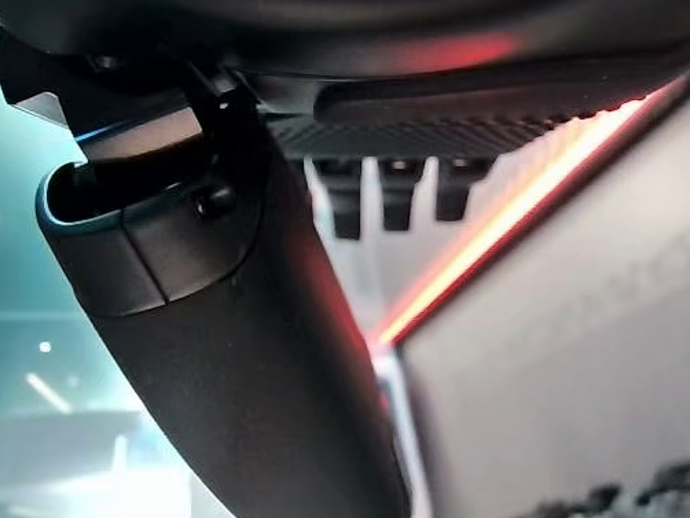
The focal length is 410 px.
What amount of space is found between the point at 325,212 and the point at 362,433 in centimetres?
12.0

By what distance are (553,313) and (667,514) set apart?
2.130 ft

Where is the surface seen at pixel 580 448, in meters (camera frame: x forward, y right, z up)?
(0.852, 0.497, -0.400)

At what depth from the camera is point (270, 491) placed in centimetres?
7.2

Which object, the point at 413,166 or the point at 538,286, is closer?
the point at 413,166

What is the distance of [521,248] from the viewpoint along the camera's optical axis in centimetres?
100.8

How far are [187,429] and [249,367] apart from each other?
0.016m

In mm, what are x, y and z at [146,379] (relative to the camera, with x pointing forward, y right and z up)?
(63, -31, -19)

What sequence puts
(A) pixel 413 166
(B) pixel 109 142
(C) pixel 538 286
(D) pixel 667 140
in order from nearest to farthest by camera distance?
(B) pixel 109 142 → (A) pixel 413 166 → (D) pixel 667 140 → (C) pixel 538 286

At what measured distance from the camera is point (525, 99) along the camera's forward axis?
0.197 ft

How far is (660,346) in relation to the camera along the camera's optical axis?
70.4 centimetres

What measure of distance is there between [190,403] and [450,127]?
0.063 meters

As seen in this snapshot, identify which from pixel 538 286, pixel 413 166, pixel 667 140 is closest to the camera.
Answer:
pixel 413 166

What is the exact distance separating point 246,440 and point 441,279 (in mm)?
1057

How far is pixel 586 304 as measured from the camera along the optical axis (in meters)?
0.845

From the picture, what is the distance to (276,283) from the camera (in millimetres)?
62

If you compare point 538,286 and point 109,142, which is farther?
point 538,286

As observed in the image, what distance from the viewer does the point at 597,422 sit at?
0.817 metres

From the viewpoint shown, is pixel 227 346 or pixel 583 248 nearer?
pixel 227 346

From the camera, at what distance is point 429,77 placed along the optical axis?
0.193 ft

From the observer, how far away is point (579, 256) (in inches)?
33.86

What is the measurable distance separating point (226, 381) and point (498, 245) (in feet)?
3.440

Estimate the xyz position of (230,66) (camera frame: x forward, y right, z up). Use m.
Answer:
(0.056, -0.015, 0.025)
